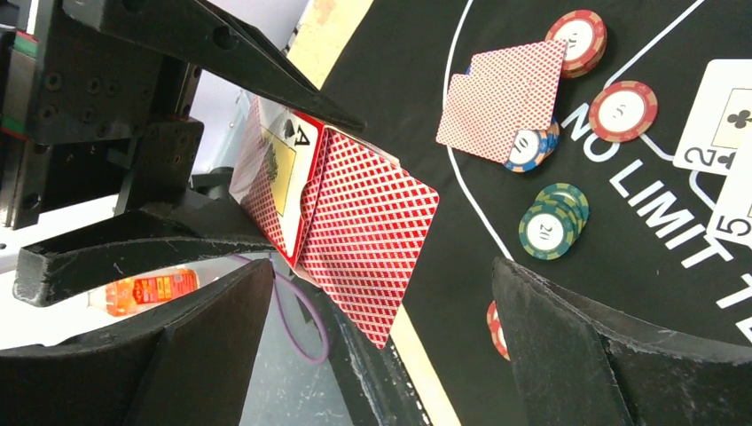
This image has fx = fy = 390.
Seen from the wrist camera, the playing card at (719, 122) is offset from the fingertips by 0.195 m to the right.
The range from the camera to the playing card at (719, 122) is 0.218 m.
